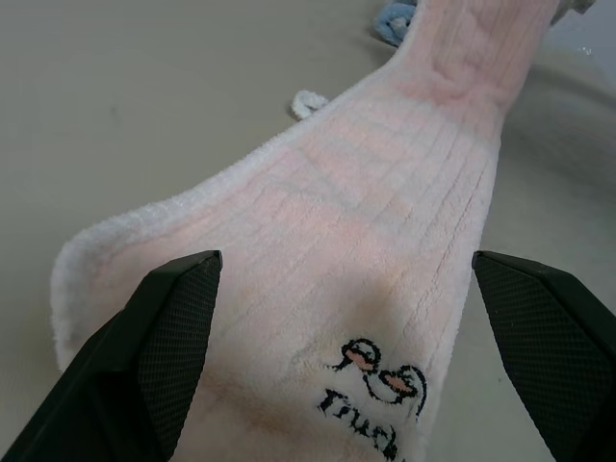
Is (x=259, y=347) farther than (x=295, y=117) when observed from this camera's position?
No

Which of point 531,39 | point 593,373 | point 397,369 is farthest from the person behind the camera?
point 531,39

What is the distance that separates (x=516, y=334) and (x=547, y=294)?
15mm

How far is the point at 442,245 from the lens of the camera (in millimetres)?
172

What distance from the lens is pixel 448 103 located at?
287mm

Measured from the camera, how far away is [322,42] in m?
0.343

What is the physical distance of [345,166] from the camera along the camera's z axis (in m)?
0.201

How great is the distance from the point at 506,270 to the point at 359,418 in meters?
0.060

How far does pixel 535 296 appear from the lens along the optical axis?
7.7cm

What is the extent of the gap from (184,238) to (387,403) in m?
0.091

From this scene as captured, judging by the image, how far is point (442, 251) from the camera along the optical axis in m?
0.169

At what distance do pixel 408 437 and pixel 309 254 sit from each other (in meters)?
0.070

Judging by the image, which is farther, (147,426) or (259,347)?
(259,347)

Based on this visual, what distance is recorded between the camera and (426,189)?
0.664 ft

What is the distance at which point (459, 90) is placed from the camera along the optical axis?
0.297m

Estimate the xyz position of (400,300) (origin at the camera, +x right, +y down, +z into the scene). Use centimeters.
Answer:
(3.5, 2.6, 14.3)

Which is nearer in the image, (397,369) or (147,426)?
(147,426)

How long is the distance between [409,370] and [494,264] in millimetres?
50

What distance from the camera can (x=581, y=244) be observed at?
0.717ft

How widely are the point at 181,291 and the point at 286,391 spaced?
0.053 m

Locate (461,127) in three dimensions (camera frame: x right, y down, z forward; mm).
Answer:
(109, -74, 266)

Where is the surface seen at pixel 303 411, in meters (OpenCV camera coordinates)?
(-0.001, 0.052, 0.109)

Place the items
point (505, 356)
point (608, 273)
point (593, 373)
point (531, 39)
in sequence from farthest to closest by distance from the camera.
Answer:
point (531, 39) > point (608, 273) > point (505, 356) > point (593, 373)
